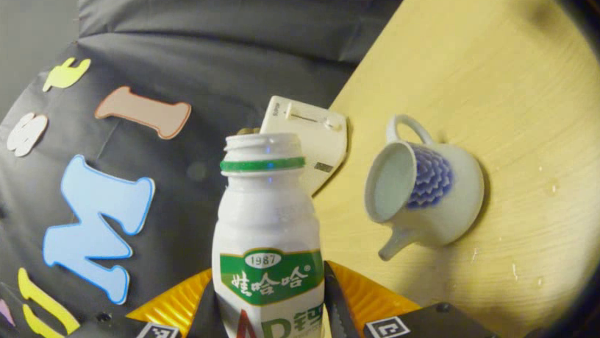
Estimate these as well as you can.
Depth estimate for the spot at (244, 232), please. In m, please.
0.092 m
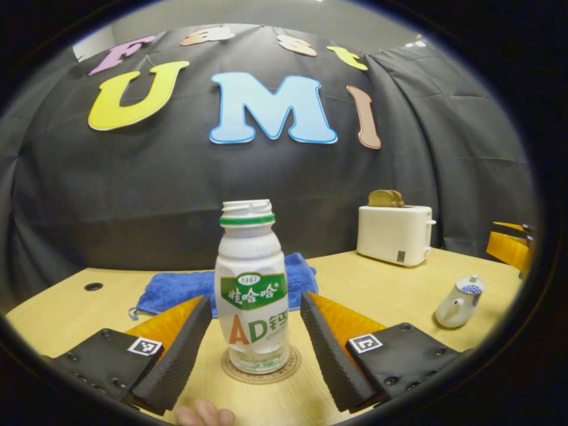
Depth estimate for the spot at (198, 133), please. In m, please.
0.418 m
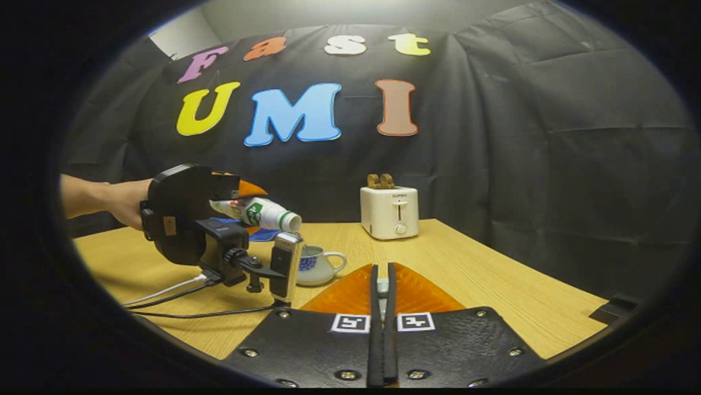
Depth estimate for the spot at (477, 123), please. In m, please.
0.612 m
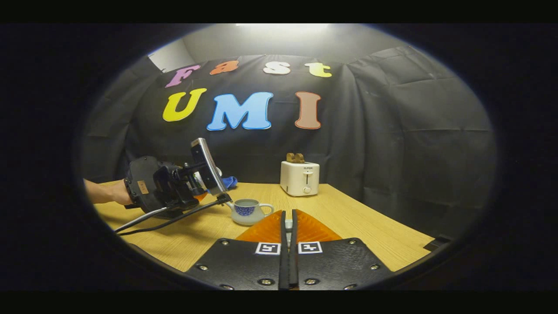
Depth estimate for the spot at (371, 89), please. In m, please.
0.522 m
